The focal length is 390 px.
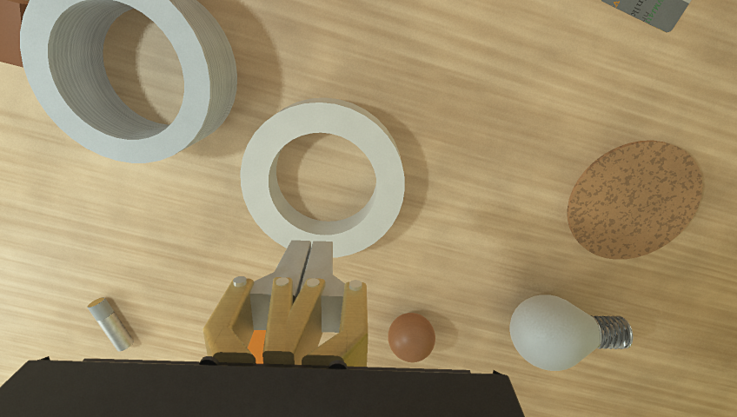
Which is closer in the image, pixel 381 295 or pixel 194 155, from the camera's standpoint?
pixel 194 155

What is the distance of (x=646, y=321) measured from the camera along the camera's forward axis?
34.2cm

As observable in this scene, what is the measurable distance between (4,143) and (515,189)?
1.257ft

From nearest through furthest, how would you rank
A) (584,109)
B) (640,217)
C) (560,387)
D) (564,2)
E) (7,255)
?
(564,2), (584,109), (640,217), (7,255), (560,387)

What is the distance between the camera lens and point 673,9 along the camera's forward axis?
0.806 feet

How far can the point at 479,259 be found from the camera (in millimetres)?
320

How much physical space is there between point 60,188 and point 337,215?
216mm

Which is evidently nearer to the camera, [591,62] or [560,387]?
[591,62]

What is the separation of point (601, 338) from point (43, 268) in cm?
46.0

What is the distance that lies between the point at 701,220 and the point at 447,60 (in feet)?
0.781

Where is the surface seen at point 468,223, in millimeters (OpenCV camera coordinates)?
(79, 12, 307)

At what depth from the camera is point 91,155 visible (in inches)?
11.42

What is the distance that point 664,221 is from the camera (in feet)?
0.982

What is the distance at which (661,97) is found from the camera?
0.267 meters

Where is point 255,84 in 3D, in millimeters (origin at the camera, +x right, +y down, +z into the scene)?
(-78, -86, 268)

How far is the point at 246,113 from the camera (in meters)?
0.276

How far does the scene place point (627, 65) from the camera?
260mm
